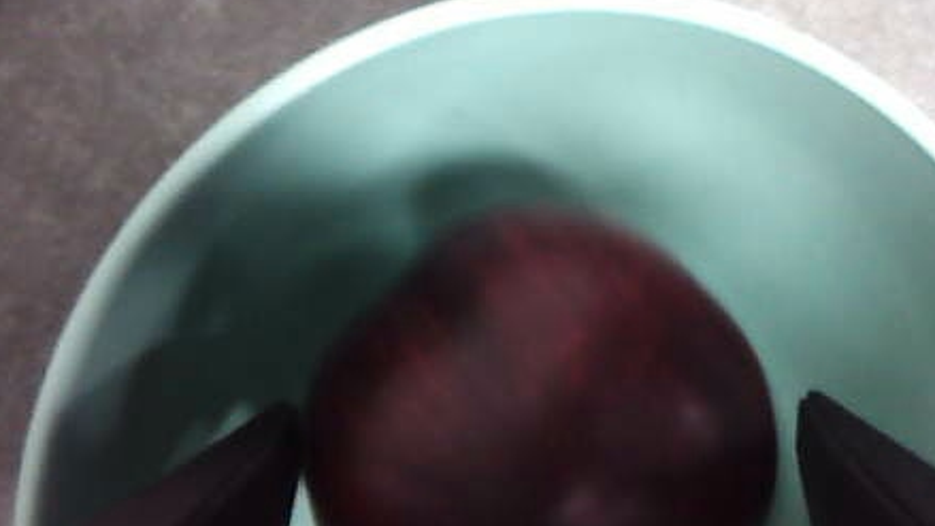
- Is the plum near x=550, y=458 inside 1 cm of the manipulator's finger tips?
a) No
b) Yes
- a
